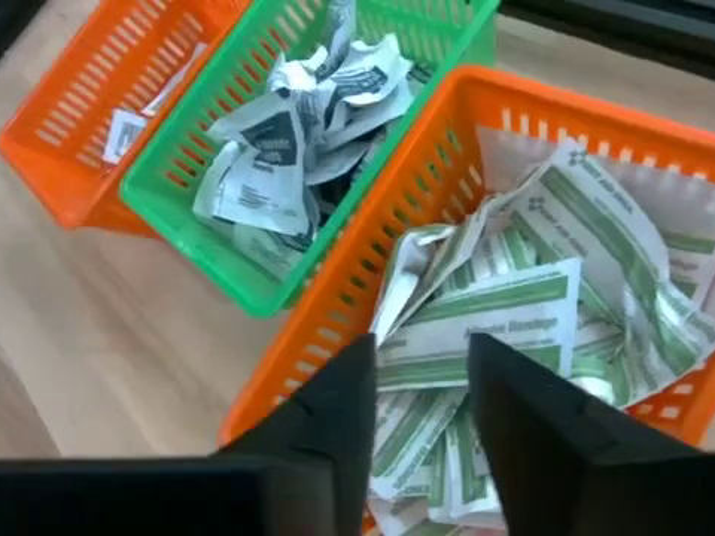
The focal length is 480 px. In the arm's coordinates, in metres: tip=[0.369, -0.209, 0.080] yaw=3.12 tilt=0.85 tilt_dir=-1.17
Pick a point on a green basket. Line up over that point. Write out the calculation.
Green basket: pixel (218, 246)
Where the gripper would land: (506, 396)
Offset right in the image ≈ -0.103 m
Offset up in the image ≈ 0.060 m
Image right, in the arm's axes = (cos(yaw), sin(yaw)) = (cos(3.12), sin(3.12)) = (-1.000, 0.022)
Image up, in the arm's axes = (-sin(yaw), cos(yaw)) = (-0.022, -1.000)
Move = offset right × image right + offset up × image up = -0.103 × (-1.000, 0.022) + 0.060 × (-0.022, -1.000) = (0.102, -0.062) m
Target = tip + move = (0.369, -0.209) + (0.102, -0.062) = (0.471, -0.271) m
Distance to move = √(0.102² + (-0.062)²) = 0.119 m
Lined up before the move (within 0.02 m)? 0.119 ≥ 0.02, so no
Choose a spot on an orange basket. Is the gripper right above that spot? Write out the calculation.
Orange basket: pixel (612, 149)
Where the gripper would land: (506, 396)
Offset right in the image ≈ 0.049 m
Offset up in the image ≈ 0.065 m
Image right, in the arm's axes = (cos(yaw), sin(yaw)) = (cos(3.12), sin(3.12)) = (-1.000, 0.022)
Image up, in the arm's axes = (-sin(yaw), cos(yaw)) = (-0.022, -1.000)
Move = offset right × image right + offset up × image up = 0.049 × (-1.000, 0.022) + 0.065 × (-0.022, -1.000) = (-0.050, -0.064) m
Target = tip + move = (0.369, -0.209) + (-0.050, -0.064) = (0.319, -0.273) m
Distance to move = √((-0.050)² + (-0.064)²) = 0.081 m
Lined up (within 0.02 m)? 0.081 ≥ 0.02, so no
